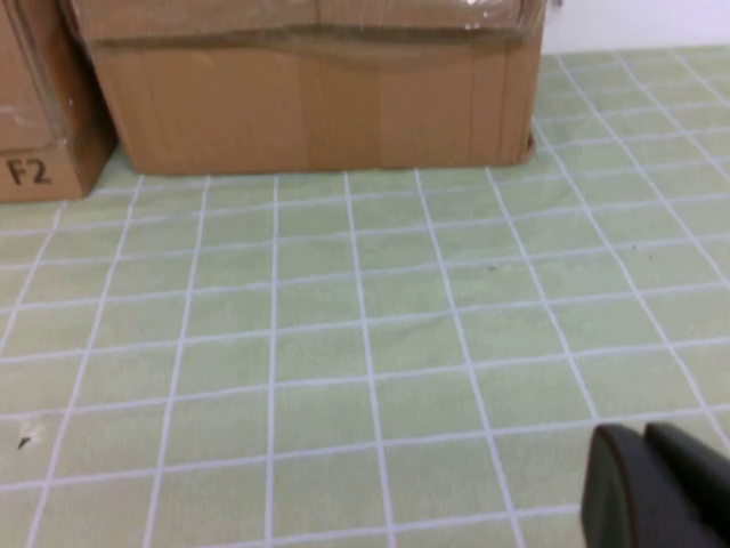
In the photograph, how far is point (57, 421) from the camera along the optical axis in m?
0.33

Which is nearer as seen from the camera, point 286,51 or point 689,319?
point 689,319

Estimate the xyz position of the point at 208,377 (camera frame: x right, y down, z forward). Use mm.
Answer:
(-78, 44, 346)

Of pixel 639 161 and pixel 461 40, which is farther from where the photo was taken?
pixel 639 161

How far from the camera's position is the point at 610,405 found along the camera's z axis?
32.2 cm

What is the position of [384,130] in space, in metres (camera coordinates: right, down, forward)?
(0.014, -0.105, 0.460)

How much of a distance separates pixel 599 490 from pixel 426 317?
0.26 m

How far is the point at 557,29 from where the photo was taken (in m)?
0.60

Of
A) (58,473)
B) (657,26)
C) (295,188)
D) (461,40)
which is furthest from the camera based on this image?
(657,26)

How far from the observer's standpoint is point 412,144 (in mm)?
466

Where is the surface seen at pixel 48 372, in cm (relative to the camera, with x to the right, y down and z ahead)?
(-16.0, 4.3, 35.4)

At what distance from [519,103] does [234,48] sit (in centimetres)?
18.1

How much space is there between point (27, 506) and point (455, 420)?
7.44 inches

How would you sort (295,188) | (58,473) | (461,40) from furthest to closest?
(295,188)
(461,40)
(58,473)

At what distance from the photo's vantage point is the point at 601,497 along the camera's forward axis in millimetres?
108

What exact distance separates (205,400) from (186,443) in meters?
0.03

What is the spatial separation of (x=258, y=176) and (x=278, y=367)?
7.21 inches

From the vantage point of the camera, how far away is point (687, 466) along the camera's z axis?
99 mm

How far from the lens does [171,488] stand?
0.30 m

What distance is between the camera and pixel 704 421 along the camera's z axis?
0.31 metres

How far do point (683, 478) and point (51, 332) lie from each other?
35.3 cm

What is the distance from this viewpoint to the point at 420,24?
406mm
